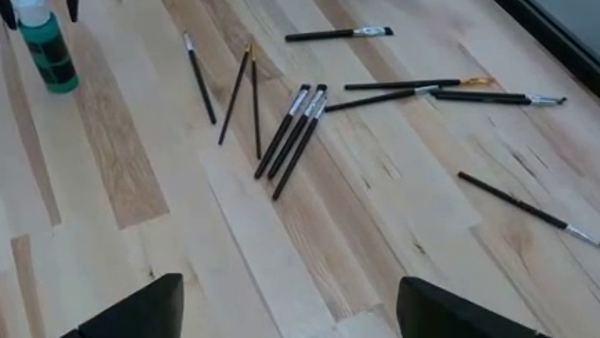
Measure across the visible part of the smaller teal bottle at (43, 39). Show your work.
True size ≈ 3.1 cm
Edge pixels: (28, 47), (59, 32)
Size in pixels = √((59 − 28)² + (47 − 32)²) = 34 px
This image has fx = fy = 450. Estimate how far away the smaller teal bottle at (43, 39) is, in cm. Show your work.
Distance = focal length × true size ÷ size in pixels = 450 × 3.1 ÷ 34 = 41.0 cm
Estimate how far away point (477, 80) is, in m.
0.502
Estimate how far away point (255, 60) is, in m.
0.503
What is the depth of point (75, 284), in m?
0.365
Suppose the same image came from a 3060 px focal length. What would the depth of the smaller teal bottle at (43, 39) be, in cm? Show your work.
Distance = focal length × true size ÷ size in pixels = 3060 × 3.1 ÷ 34 = 279.0 cm
